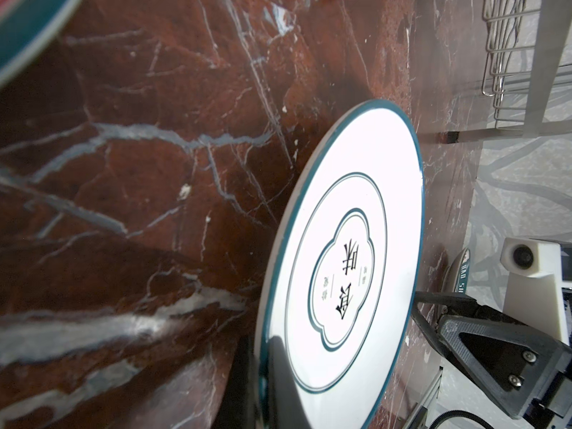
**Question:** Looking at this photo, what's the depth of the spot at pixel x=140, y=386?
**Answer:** It's roughly 7.7 cm from the lens.

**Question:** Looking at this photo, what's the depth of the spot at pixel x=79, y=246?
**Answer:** It's roughly 6.0 cm from the lens.

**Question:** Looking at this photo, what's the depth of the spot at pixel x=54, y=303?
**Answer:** It's roughly 5.7 cm from the lens.

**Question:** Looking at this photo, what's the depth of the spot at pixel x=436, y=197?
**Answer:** It's roughly 35.6 cm from the lens.

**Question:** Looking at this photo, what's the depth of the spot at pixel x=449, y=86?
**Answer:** It's roughly 32.3 cm from the lens.

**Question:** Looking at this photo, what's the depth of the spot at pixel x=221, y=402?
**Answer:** It's roughly 6.4 cm from the lens.

